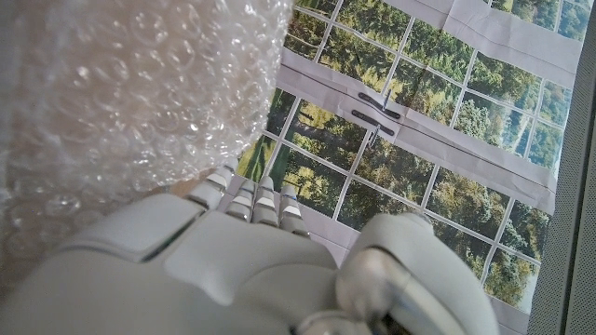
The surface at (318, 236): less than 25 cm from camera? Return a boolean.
False
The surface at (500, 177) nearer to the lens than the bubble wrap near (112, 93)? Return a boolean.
False
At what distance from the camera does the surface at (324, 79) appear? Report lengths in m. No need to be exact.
0.54 m
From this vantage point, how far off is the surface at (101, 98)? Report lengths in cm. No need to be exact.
8 cm
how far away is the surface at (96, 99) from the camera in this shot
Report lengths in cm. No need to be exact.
8 cm
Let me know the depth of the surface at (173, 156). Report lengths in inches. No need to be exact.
4 in
